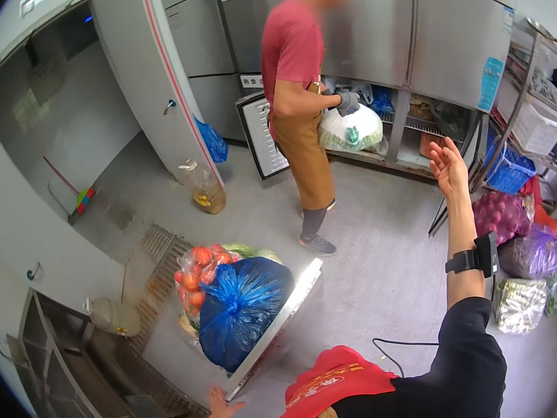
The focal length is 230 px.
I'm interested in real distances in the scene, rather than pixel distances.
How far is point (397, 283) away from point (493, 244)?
1.280m

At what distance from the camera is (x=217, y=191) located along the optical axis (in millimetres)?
1752

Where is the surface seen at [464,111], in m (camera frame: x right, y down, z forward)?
(1.401, -0.715, 1.157)

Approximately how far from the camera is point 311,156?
934mm

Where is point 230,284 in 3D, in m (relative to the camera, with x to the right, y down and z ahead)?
(-0.167, 0.261, 0.736)

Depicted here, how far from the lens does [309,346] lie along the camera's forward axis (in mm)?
1202

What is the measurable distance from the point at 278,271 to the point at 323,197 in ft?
1.565

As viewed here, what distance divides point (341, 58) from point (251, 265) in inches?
65.51

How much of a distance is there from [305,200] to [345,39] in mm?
1494

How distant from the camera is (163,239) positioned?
1.905 meters

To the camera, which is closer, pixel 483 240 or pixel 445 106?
pixel 483 240

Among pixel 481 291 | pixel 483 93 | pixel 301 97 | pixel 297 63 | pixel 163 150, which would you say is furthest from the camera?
pixel 163 150

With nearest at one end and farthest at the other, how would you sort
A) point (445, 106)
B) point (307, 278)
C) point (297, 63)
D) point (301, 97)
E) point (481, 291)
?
1. point (481, 291)
2. point (297, 63)
3. point (301, 97)
4. point (307, 278)
5. point (445, 106)

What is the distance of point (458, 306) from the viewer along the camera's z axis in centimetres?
25.0

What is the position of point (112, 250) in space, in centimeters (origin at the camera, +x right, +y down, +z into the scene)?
(-191.9, 51.1, 206.5)

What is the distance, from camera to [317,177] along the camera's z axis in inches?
39.89

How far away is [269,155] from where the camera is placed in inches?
66.15

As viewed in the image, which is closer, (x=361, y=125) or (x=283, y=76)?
(x=283, y=76)

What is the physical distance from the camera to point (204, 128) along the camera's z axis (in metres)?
1.643

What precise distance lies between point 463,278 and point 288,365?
4.185 ft

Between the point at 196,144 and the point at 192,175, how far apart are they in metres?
0.232

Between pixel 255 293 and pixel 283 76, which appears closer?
pixel 283 76

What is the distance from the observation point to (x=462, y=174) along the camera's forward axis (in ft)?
1.067
